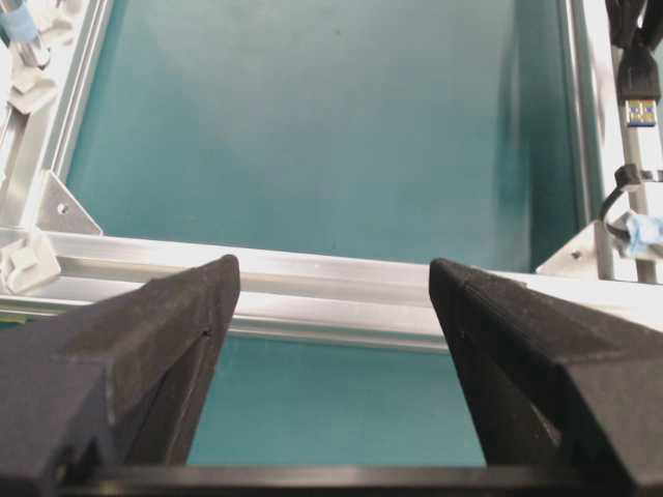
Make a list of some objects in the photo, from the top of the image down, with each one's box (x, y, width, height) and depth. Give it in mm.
silver aluminum frame: [0, 0, 660, 352]; 261 mm
black USB connector: [617, 32, 44, 72]; 285 mm
black cable tie: [599, 164, 64, 77]; 222 mm
silver metal corner bracket: [35, 171, 68, 65]; 271 mm

